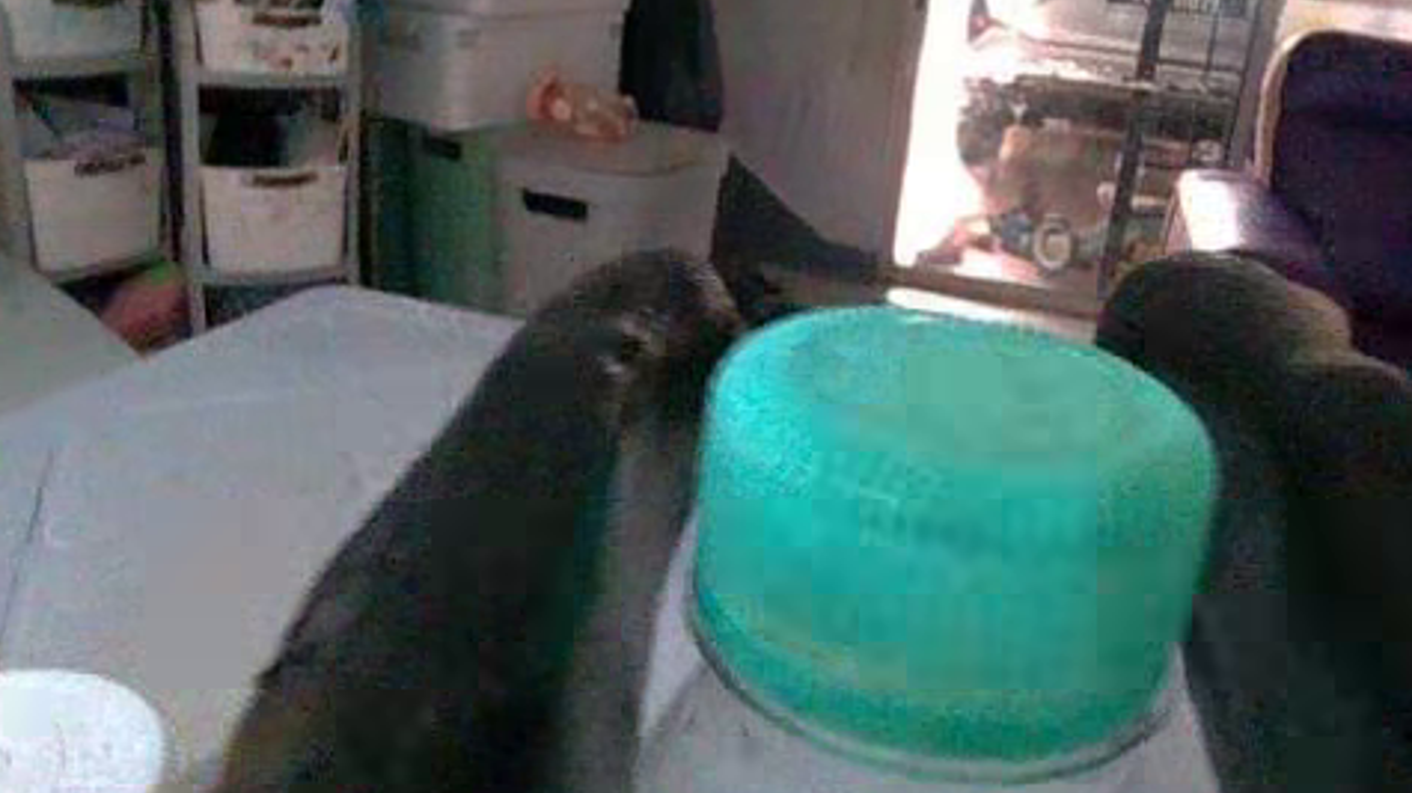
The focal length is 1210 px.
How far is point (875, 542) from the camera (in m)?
0.062
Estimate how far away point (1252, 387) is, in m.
0.079
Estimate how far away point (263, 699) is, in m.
0.064
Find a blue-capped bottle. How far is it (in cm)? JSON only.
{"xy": [952, 512], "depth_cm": 6.3}
